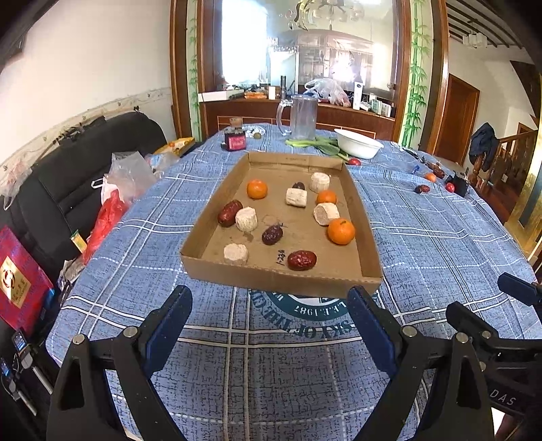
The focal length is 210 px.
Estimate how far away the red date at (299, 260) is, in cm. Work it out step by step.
Actual size: about 3.4 cm
Endpoints: (286, 260), (316, 260)
Apparent size = 316 - 286 = 30 px
Depth = focal length * actual size / apparent size = 210 * 3.4 / 30 = 23.8 cm
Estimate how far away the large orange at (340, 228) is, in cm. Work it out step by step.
Actual size: about 3.5 cm
Endpoints: (340, 217), (340, 245)
Apparent size = 245 - 217 = 28 px
Depth = focal length * actual size / apparent size = 210 * 3.5 / 28 = 26.2 cm
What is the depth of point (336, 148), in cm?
52.3
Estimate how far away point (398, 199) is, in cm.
36.6
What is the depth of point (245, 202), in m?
0.333
